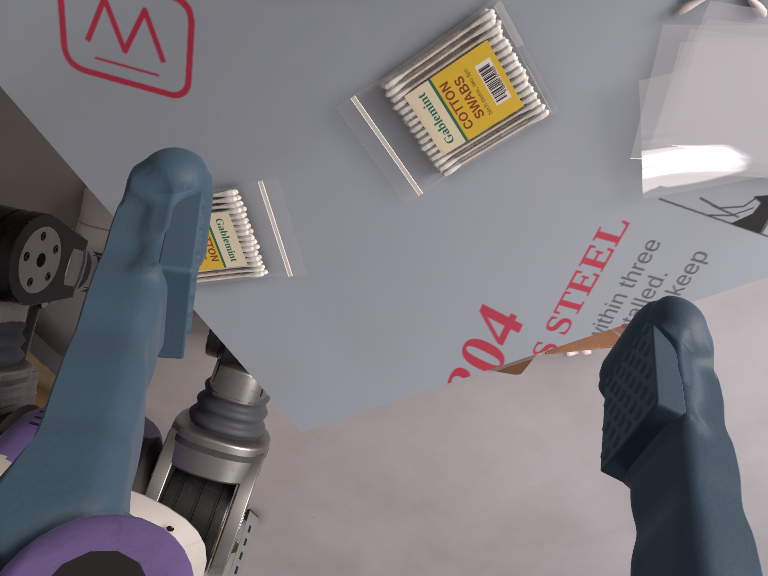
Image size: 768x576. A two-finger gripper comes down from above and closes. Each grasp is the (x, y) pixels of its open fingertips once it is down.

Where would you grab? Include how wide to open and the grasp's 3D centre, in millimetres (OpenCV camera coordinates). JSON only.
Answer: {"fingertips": [[401, 137], [530, 53]], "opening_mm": 90, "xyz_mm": [48, -116, 340]}

